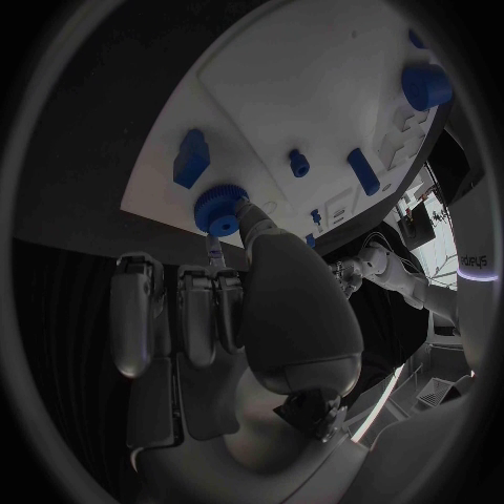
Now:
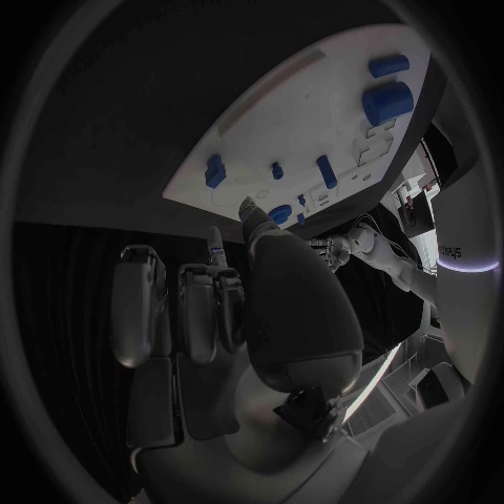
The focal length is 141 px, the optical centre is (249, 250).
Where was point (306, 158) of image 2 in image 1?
[334, 152]
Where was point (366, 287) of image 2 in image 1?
[371, 306]
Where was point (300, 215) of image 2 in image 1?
[309, 236]
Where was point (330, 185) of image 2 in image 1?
[370, 189]
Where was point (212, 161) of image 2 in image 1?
[188, 139]
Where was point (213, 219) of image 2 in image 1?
[201, 243]
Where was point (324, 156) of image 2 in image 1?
[358, 151]
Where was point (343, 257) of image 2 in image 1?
[356, 282]
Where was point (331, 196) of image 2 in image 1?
[347, 212]
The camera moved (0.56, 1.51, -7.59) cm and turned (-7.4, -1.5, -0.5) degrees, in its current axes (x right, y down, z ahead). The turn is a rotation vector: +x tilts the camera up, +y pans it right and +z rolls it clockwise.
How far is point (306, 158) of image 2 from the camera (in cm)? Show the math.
Match in image 1: (334, 152)
Lens distortion: too large to triangulate
Depth by eye ≈ 16.2 cm
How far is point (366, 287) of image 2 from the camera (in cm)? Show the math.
Match in image 1: (371, 306)
Lens distortion: too large to triangulate
Depth by eye ≈ 101.2 cm
